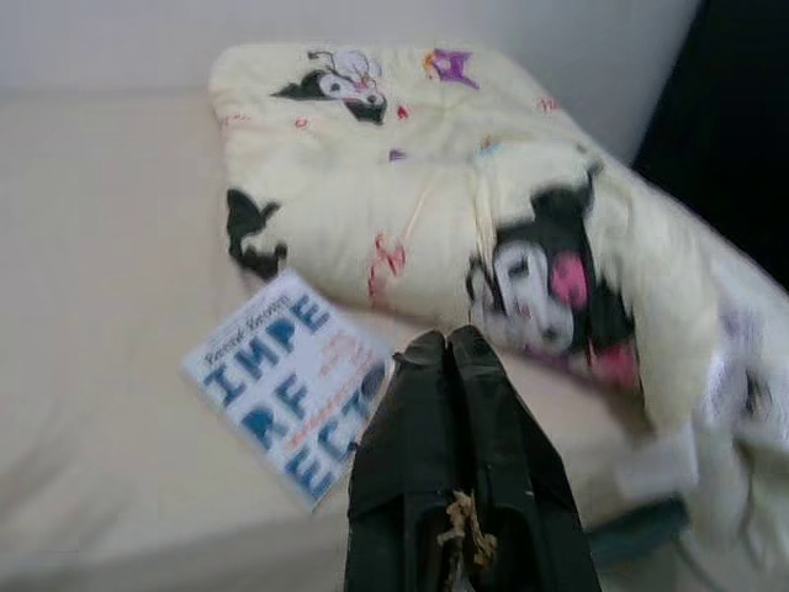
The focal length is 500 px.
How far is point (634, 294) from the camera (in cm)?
41.6
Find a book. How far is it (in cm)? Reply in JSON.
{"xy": [294, 375], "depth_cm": 47.0}
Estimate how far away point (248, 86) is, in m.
0.846
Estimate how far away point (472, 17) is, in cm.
100.1
